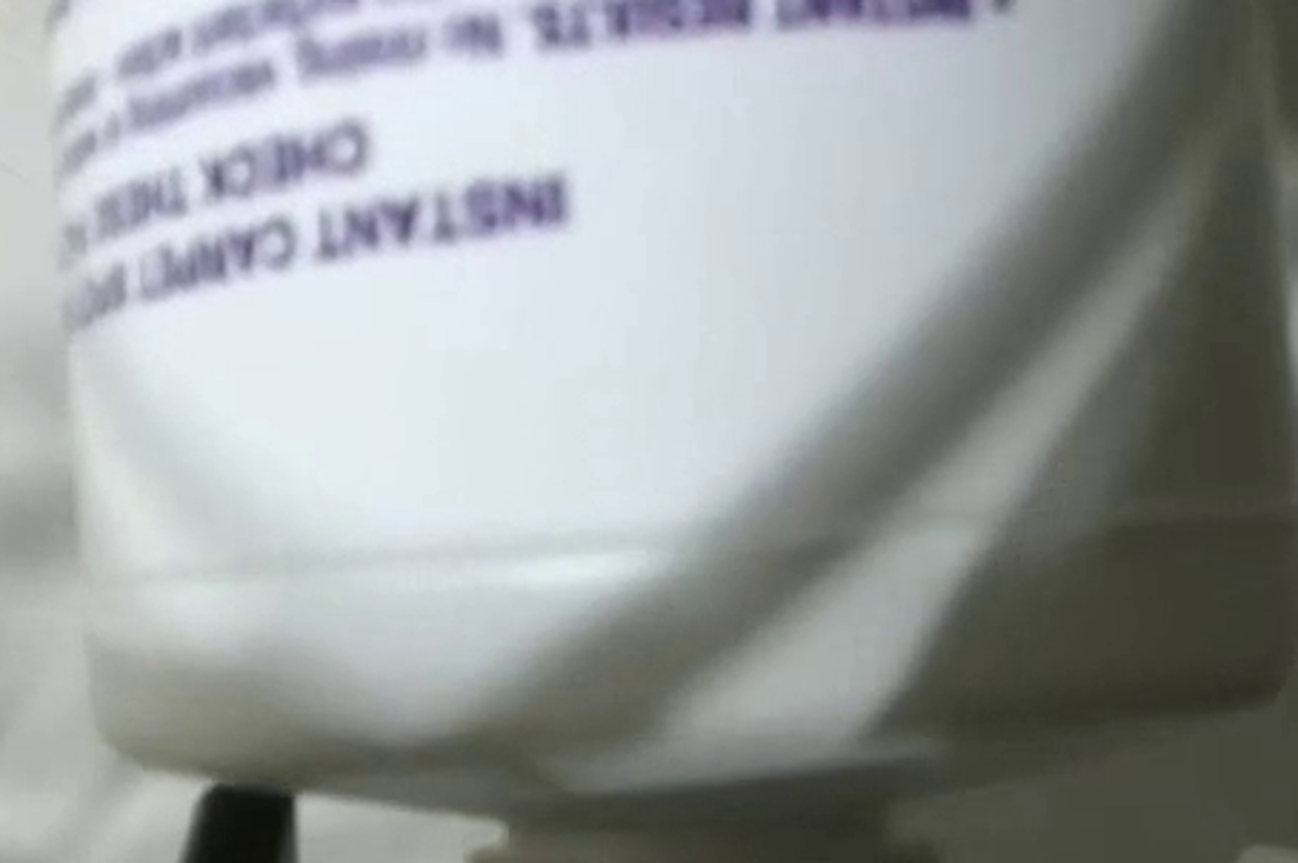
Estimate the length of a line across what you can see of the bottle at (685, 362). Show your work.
Actual span ≈ 6.9 cm
Endpoints: (72, 398), (1285, 327)
Span in the image = sqrt((1285 - 72)^2 + (398 - 327)^2) = 1215 px
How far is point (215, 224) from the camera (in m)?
0.113
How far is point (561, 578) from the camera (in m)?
0.104
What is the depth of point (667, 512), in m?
0.103
